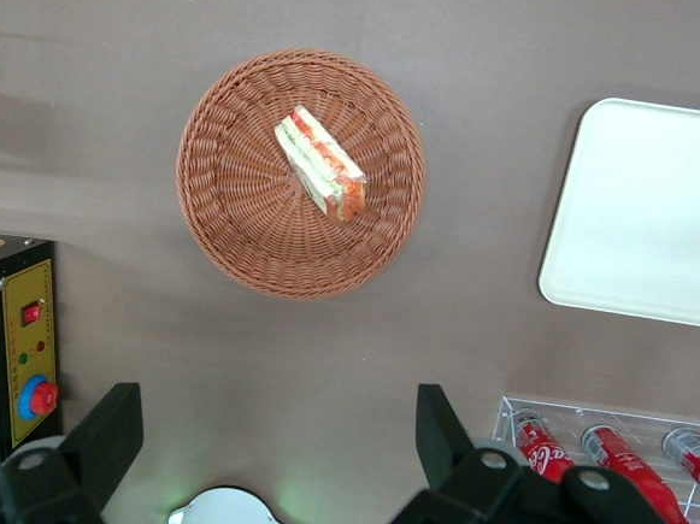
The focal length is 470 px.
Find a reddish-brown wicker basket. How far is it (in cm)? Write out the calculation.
Location: (231, 223)
Edge pixels: (178, 193), (422, 155)
Size in the image = sqrt((422 - 178)^2 + (193 - 155)^2) = 247 px
Physical size ≈ 29.2 cm
Distance from the camera = focal length * physical size / size in the image = 470 * 29.2 / 247 = 55.6 cm
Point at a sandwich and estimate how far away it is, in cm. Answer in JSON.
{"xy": [321, 165], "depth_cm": 49.3}
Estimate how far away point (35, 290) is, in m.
0.606
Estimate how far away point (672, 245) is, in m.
0.598
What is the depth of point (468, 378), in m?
0.657
